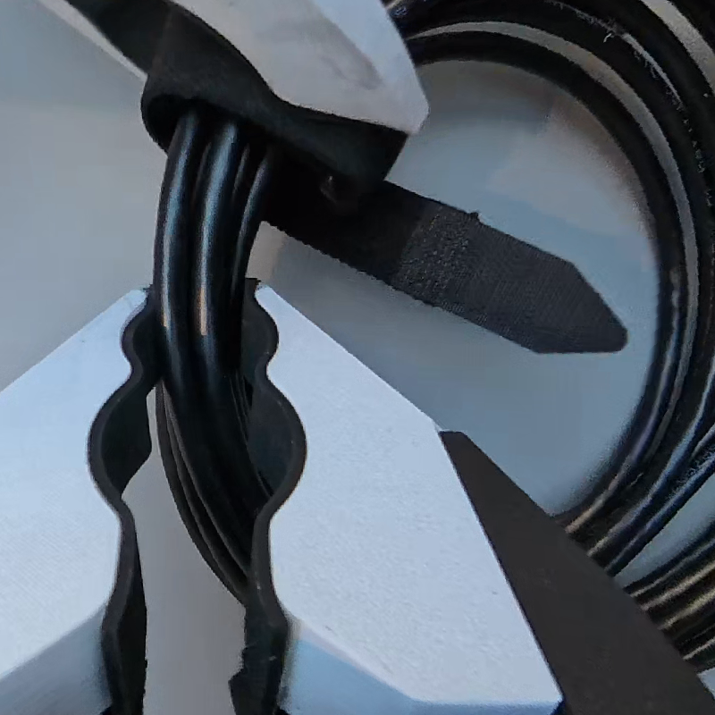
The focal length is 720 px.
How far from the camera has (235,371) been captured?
0.419ft

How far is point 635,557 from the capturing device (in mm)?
206

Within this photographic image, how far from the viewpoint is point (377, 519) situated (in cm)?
8.4

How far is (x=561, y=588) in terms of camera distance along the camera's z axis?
0.080 metres

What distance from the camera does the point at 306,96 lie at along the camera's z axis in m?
0.119

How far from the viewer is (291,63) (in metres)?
0.112
